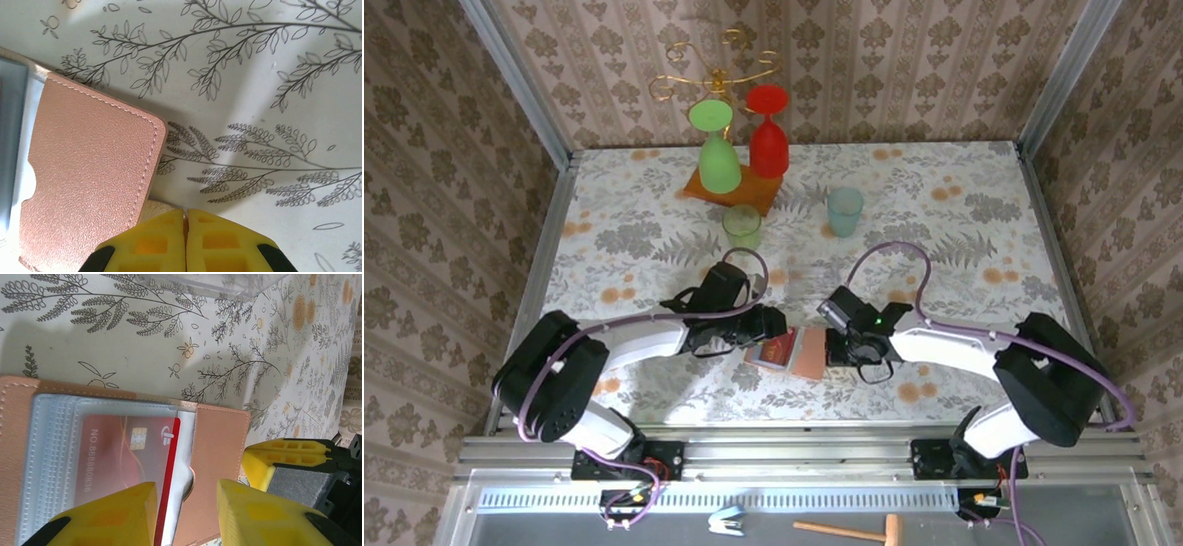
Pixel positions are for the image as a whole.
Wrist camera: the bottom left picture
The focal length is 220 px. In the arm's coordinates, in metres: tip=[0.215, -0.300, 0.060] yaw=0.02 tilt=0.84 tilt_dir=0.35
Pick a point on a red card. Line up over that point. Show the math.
Red card: pixel (130, 449)
Going straight down, the gripper lands at: (143, 468)
Gap right in the image: about -0.007 m
Gap up in the image: about 0.012 m
Image right, in the arm's axes = (cos(yaw), sin(yaw)) = (cos(0.02), sin(0.02)) = (1.000, 0.020)
Image up, in the arm's axes = (-sin(yaw), cos(yaw)) = (-0.020, 1.000)
Move = gap right * image right + gap up * image up = -0.007 * (1.000, 0.020) + 0.012 * (-0.020, 1.000) = (-0.007, 0.012) m
New position = tip + move = (0.215, -0.300) + (-0.007, 0.012) = (0.208, -0.288) m
Distance to move = sqrt((-0.007)^2 + 0.012^2) = 0.014 m
Already lined up (within 0.02 m)? 0.014 < 0.02, so yes
